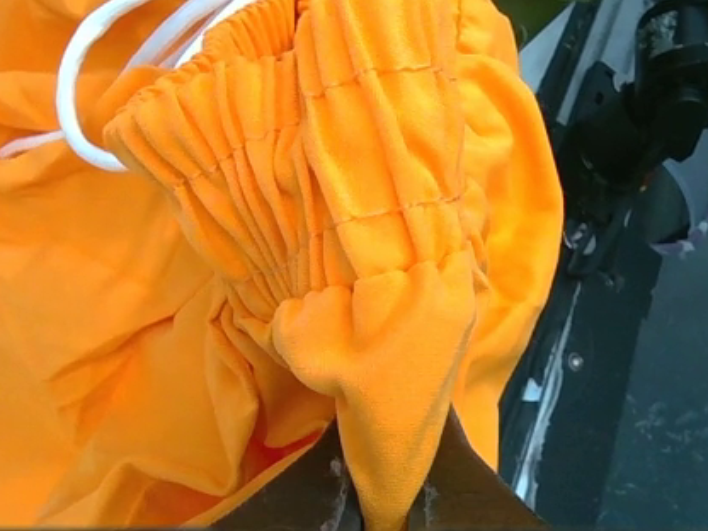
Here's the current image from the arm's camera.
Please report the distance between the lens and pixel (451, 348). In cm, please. approx. 9.2 cm
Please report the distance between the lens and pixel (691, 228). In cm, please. approx. 59.2 cm
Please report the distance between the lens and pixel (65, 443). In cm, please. approx. 22.1 cm
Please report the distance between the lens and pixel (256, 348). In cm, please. approx. 12.8 cm
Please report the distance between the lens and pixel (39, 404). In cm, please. approx. 22.1 cm
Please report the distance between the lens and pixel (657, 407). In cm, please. approx. 49.8 cm
